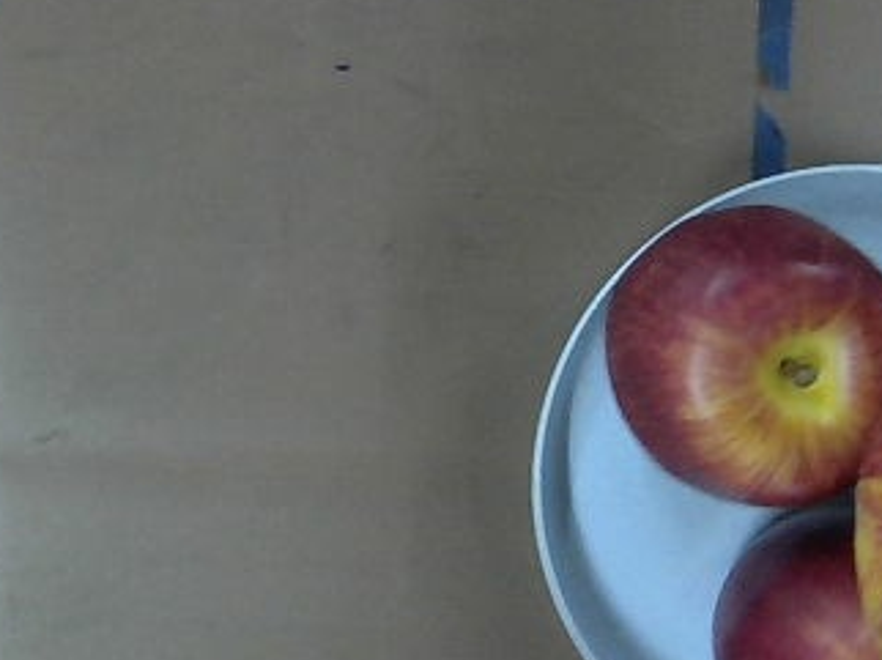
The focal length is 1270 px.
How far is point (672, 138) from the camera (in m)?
0.378
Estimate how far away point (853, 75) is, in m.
0.378
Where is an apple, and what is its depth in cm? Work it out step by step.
Position in the image: (762, 340)
Edge pixels: (628, 268), (867, 429)
Size in the image = √((867 - 628)² + (429 - 268)²) = 288 px
Physical size ≈ 7.0 cm
Depth = focal length × physical size / size in the image = 1270 × 7.0 / 288 = 30.9 cm
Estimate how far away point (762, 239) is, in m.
0.319
